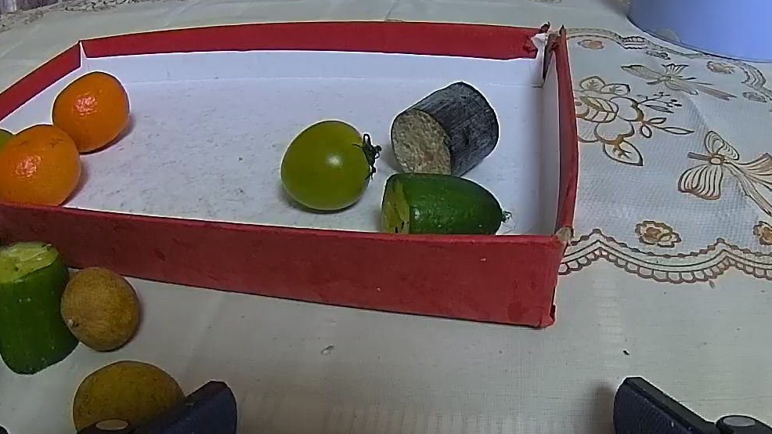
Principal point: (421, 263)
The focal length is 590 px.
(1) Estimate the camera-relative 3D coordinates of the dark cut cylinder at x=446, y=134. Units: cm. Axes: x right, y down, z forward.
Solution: (0.8, -4.2, 22.0)
